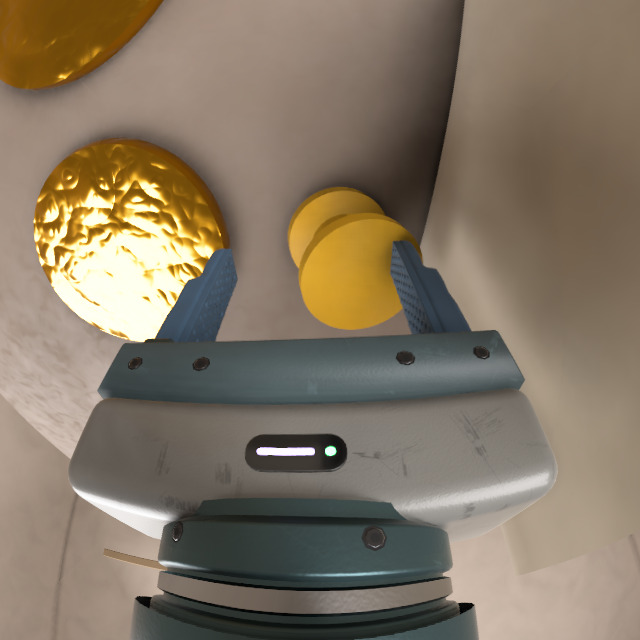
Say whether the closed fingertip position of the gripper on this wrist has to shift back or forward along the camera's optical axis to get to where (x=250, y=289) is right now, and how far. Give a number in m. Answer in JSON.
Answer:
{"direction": "forward", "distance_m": 0.083}

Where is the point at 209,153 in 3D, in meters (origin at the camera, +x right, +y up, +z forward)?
(-0.071, 0.107, 0.171)

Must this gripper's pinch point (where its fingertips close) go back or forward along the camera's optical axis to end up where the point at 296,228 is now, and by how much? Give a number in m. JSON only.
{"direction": "forward", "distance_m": 0.031}

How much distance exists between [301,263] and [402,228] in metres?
0.055

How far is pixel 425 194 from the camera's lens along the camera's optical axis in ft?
0.653

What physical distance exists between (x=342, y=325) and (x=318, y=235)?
57 millimetres

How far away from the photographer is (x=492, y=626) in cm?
118.3

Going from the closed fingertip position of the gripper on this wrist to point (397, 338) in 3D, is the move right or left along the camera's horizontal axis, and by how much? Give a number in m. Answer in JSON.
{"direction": "right", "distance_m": 0.024}

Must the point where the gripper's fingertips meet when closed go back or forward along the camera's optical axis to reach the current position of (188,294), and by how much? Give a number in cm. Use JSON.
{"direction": "back", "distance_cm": 3.9}

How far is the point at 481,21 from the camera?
0.095 m

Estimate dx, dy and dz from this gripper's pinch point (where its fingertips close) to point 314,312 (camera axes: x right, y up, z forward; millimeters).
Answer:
(1, -28, 12)

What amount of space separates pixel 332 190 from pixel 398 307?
0.084 m

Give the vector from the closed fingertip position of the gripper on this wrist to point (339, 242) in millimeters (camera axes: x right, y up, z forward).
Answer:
(14, 6, -12)

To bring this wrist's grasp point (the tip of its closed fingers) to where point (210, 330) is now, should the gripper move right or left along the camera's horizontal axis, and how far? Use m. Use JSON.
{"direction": "left", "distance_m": 0.041}

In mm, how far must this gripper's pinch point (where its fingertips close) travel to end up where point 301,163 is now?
72

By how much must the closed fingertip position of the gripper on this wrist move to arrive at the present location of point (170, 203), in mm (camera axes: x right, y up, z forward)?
(-93, 44, 16)

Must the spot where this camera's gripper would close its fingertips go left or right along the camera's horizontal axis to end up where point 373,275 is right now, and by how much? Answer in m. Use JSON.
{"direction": "right", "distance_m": 0.033}

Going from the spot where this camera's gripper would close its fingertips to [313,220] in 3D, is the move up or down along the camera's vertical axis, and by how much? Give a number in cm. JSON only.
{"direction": "up", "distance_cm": 3.0}

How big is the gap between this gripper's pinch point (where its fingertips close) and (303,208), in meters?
0.046

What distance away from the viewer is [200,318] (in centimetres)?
11.3
